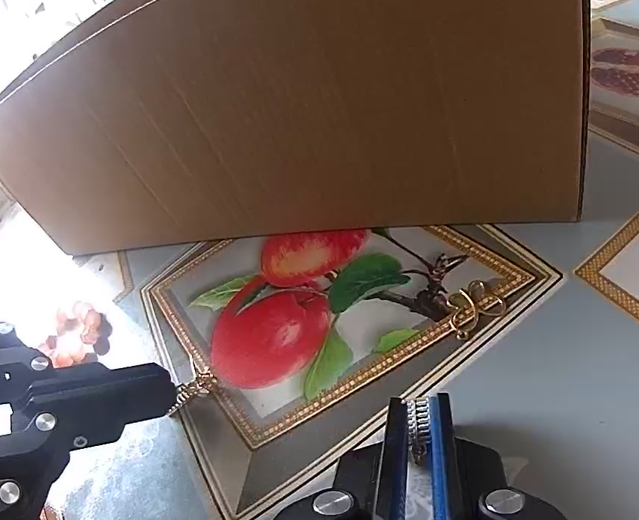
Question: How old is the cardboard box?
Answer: Can't tell from the photo.

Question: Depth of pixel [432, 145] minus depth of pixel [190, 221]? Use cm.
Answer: -6.8 centimeters

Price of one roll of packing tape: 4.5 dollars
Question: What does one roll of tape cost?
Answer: One roll of tape costs 4.5 dollars.

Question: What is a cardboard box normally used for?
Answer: It is used for packing, storing or shipping things.

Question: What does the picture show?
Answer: A brown cardboard box stands on a fruit-patterned surface, with black gripper parts and a thin gold-coloured chain in front of it.

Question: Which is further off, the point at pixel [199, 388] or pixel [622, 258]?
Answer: the point at pixel [199, 388]

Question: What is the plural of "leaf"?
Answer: Leaves.

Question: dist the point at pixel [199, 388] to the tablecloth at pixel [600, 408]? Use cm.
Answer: 13.4 centimeters

